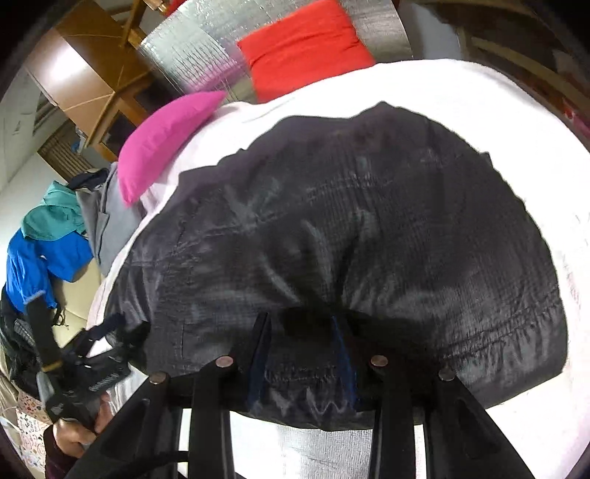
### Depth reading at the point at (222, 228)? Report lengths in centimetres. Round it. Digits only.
18

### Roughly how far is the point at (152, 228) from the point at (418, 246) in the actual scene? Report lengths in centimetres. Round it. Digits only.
32

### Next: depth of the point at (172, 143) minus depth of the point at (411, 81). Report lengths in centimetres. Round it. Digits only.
20

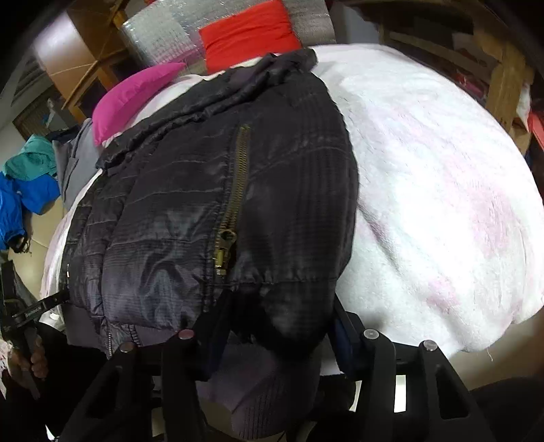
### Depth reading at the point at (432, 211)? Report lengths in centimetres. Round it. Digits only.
12

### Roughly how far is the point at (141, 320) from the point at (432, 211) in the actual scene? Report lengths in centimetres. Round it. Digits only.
24

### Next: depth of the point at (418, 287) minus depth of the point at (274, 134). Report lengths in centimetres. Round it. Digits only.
-5

